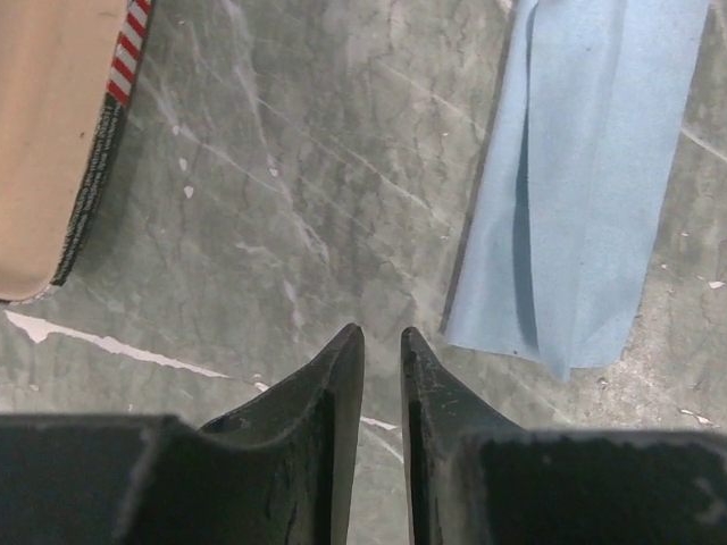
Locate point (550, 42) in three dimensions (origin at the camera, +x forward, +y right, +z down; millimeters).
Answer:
(162, 64, -78)

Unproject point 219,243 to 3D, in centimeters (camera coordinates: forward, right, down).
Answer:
(19.7, -5.6, -1.1)

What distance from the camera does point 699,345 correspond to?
16.6cm

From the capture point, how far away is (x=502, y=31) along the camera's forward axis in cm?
17.0

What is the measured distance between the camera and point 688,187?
0.531 feet

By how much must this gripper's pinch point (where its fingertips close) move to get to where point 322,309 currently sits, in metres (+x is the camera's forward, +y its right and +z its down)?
(0.043, -0.021, -0.004)

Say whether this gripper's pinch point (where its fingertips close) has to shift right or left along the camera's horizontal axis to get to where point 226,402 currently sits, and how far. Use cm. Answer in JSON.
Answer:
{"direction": "left", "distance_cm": 6.1}

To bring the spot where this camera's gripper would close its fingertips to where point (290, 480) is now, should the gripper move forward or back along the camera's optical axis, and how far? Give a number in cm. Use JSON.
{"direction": "back", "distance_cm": 9.2}

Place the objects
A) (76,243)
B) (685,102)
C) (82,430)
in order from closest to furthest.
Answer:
(82,430), (685,102), (76,243)

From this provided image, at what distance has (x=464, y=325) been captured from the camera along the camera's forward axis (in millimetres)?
174

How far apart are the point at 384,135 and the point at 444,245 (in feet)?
0.152

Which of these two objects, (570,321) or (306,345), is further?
(306,345)

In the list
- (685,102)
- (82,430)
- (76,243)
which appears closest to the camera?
(82,430)

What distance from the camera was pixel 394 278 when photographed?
0.607 feet

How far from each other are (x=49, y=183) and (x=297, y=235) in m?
0.105

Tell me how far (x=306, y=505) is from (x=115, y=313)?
0.562ft

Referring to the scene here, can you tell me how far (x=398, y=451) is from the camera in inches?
7.52

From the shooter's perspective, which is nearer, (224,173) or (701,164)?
(701,164)

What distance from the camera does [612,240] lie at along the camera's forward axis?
0.168 metres

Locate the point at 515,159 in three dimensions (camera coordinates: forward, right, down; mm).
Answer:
(166, 52, -39)

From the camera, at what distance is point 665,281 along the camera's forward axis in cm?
16.6

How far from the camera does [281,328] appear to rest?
196 mm

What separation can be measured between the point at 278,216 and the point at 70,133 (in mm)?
91

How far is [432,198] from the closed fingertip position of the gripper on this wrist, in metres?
0.059

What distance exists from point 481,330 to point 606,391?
0.052m

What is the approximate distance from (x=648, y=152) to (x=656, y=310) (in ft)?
0.184

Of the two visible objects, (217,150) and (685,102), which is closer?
(685,102)
